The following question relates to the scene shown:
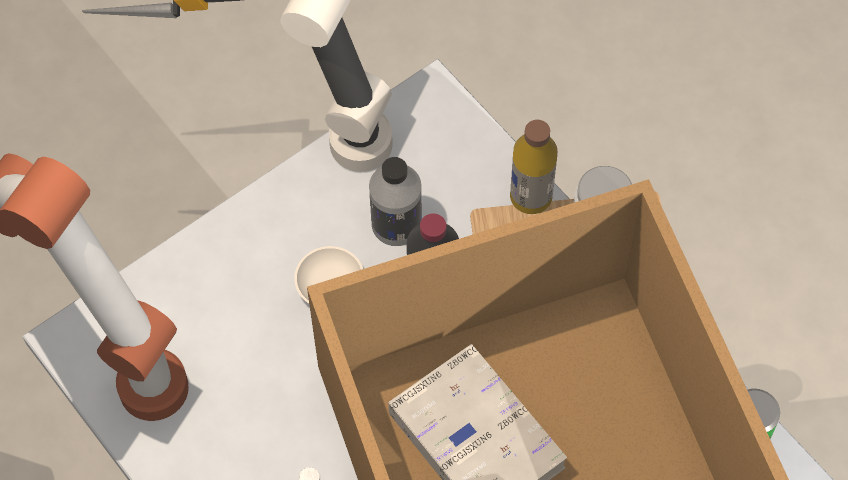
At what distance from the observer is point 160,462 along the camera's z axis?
2129mm

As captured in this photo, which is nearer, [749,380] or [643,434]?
[643,434]

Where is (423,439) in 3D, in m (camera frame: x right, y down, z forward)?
(-0.001, 0.228, 2.098)

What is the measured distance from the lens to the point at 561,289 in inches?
86.30

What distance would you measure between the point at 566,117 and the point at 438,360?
124.7 cm

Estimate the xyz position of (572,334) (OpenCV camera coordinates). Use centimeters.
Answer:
(17.8, 11.3, 219.5)

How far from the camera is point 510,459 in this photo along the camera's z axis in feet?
6.844

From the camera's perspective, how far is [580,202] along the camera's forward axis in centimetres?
203.1

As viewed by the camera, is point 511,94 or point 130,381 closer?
point 130,381

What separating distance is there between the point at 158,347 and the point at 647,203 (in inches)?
22.21

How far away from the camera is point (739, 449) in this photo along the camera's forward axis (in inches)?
77.67

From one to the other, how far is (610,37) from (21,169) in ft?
5.478

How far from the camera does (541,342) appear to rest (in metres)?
2.191

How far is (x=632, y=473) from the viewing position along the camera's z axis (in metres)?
2.114

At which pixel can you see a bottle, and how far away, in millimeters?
[533, 169], 2175 millimeters

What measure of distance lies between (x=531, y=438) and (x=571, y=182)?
1241mm

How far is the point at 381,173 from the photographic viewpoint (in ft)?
7.106

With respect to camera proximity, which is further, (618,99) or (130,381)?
(618,99)
